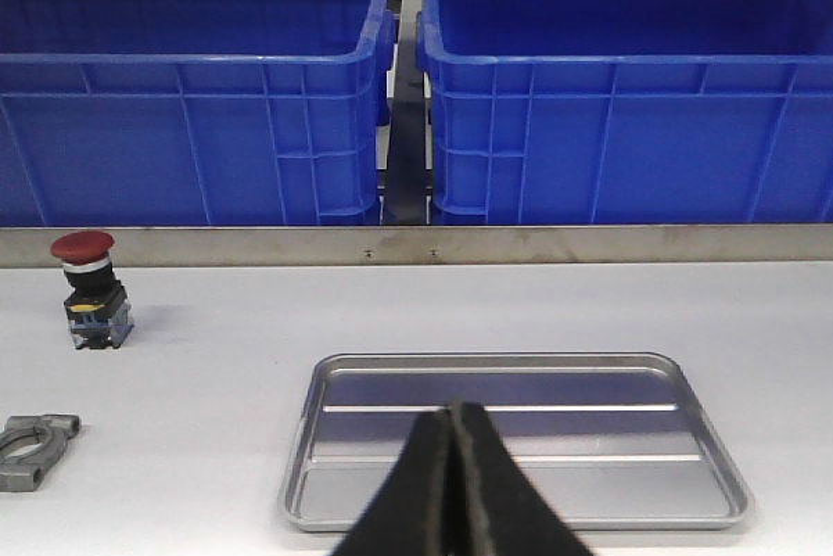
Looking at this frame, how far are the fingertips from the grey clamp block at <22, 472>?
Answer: ~331 millimetres.
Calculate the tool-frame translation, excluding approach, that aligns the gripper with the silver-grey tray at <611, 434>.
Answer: Right 95 millimetres / down 156 millimetres.
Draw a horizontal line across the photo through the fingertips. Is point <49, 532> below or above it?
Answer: Below.
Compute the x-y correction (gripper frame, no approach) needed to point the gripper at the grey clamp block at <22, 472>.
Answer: Left 219 millimetres / down 150 millimetres.
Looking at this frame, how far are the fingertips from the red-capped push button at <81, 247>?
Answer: ~415 millimetres.
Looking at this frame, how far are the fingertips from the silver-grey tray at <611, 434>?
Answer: ~303 millimetres.
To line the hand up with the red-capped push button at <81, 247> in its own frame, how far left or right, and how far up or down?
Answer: Left 241 millimetres / down 72 millimetres.
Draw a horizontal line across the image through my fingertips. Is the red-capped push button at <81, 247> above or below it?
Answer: Above.
